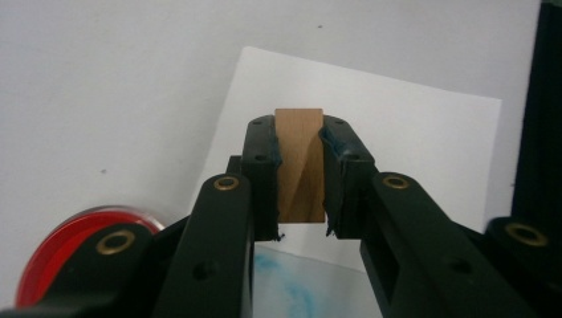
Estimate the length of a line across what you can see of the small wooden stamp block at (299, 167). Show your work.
True size: about 3.9 cm
Edges: (299, 109), (299, 221)
Size in pixels = 221 - 109 = 112 px
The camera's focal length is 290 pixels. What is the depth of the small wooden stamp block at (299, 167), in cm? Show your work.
Distance = focal length * true size / size in pixels = 290 * 3.9 / 112 = 10.1 cm
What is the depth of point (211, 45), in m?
0.17
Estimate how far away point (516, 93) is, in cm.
15.4
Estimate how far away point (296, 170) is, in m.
0.10
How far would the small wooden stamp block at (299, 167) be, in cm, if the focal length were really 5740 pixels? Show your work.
Distance = focal length * true size / size in pixels = 5740 * 3.9 / 112 = 199.9 cm
